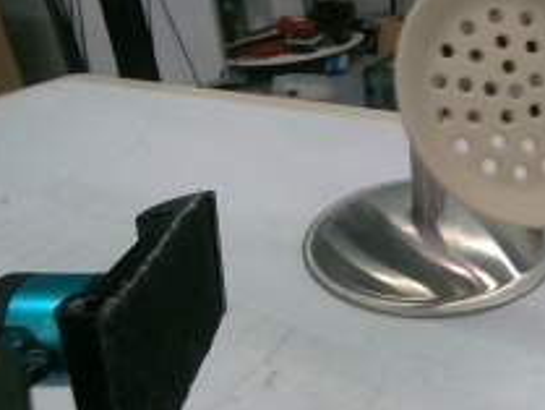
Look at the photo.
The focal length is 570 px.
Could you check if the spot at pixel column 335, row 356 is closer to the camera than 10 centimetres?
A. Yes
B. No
B. No

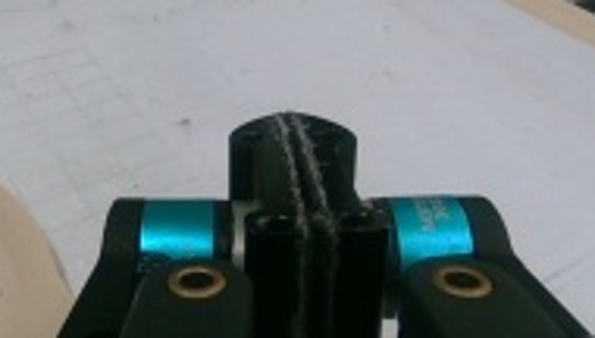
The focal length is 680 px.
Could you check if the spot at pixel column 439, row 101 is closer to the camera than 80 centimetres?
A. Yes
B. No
A. Yes

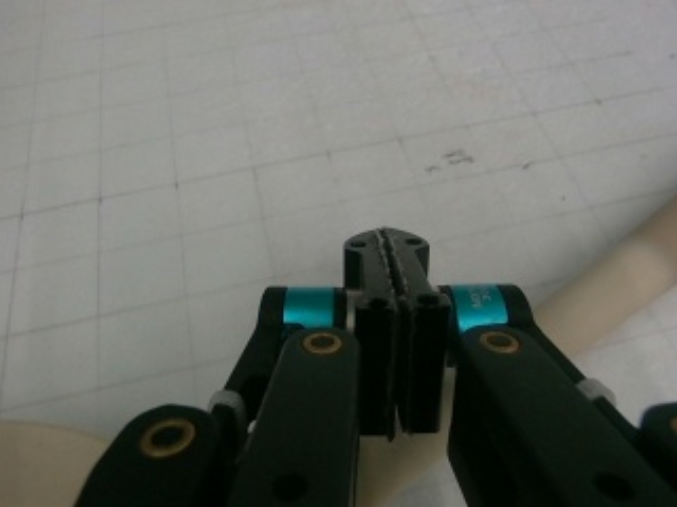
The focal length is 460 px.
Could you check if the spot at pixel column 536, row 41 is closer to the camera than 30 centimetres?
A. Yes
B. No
A. Yes

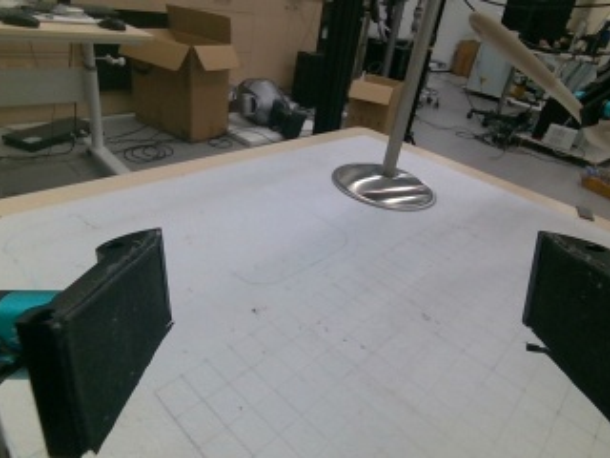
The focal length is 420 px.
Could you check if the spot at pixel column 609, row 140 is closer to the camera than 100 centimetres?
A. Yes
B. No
A. Yes

